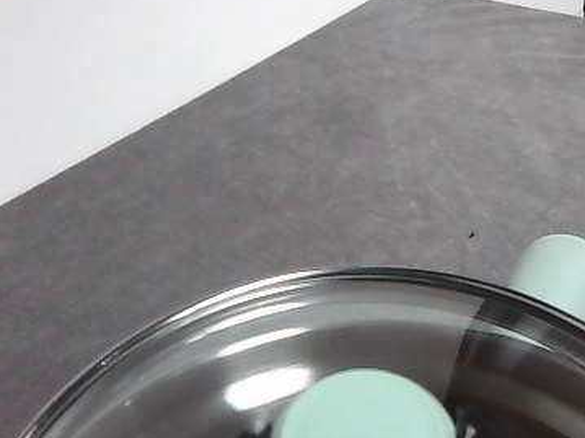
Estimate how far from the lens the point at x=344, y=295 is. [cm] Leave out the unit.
20.3

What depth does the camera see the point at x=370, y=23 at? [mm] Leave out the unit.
747

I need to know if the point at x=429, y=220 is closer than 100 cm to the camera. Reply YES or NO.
YES

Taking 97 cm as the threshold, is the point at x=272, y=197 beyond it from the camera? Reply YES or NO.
NO

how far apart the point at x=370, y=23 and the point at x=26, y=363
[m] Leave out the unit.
0.492

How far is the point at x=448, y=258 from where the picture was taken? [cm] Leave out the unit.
43.9

